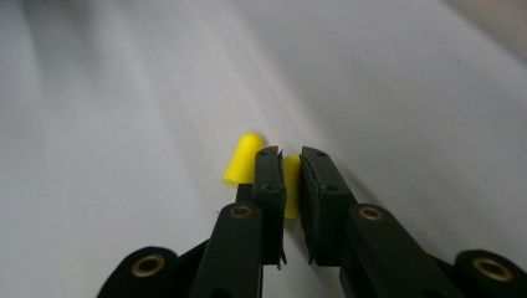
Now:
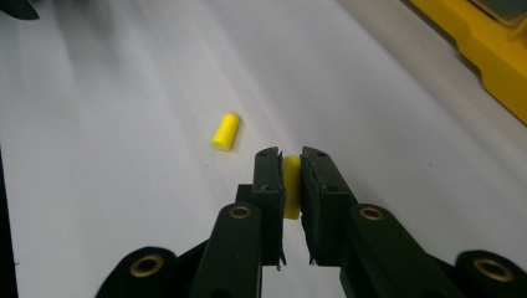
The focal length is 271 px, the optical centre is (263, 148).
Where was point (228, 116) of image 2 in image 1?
[246, 138]
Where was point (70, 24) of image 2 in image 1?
[39, 13]
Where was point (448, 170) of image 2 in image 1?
out of view
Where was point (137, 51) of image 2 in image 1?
[121, 46]
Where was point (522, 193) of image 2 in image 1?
out of view
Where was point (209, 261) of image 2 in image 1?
on the gripper
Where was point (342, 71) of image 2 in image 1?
[412, 66]
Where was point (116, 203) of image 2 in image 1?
[88, 266]
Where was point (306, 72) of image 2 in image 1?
[357, 69]
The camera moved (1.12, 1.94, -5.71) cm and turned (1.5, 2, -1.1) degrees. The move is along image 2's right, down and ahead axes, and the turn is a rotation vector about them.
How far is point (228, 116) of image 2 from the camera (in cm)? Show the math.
In image 1: (246, 138)
Lens distortion: small
Without the rotation = (246, 138) rotated by (-1.5, -2, 1.1) degrees = (237, 145)
Parallax in y = 145 - 116 = 29 px
Pixels from centre = 145 - 148 = -3 px
Depth = (focal length × move down - pixels from centre × move ahead) / parallax = (271 × 1.94 - (-3) × (-5.71)) / 29 = (525.74 - 17.13) / 29 = 508.61 / 29 = 17.5 cm
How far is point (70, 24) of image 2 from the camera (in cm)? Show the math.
In image 1: (39, 13)
Lens distortion: small
Without the rotation = (39, 13) rotated by (-1.5, -2, 1.1) degrees = (28, 13)
Parallax in x = 28 - 70 = -42 px
Pixels from centre = 28 - 263 = -235 px
Depth = (focal length × move right - pixels from centre × move ahead) / parallax = (271 × 1.12 - (-235) × (-5.71)) / (-42) = (303.52 - 1341.85) / (-42) = -1038.33 / (-42) = 24.7 cm
